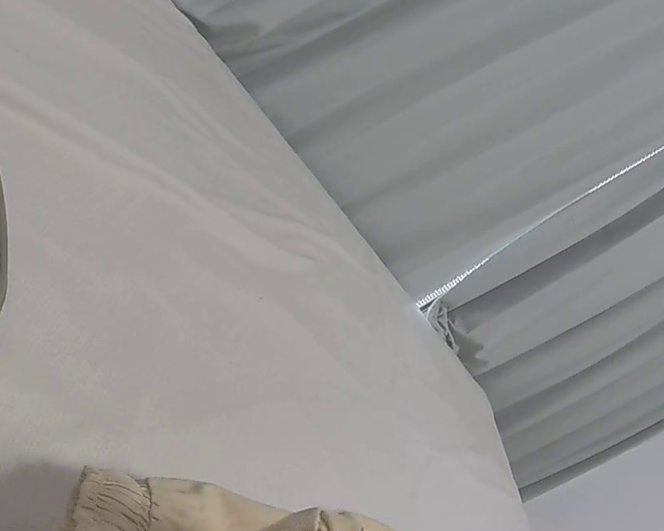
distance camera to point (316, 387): 474 mm
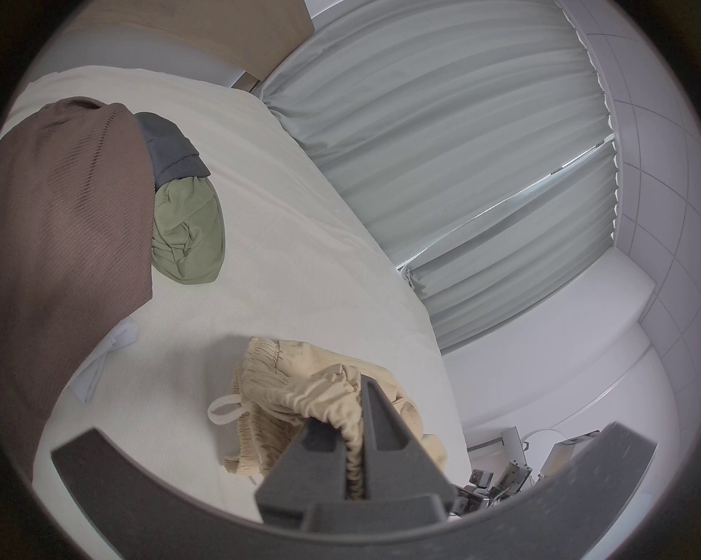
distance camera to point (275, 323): 248 mm
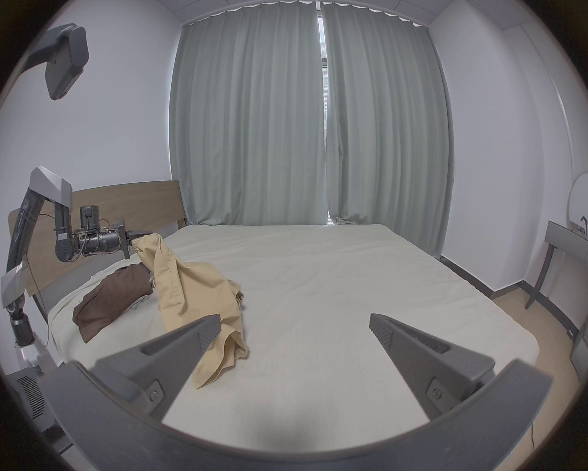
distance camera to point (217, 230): 1314 mm
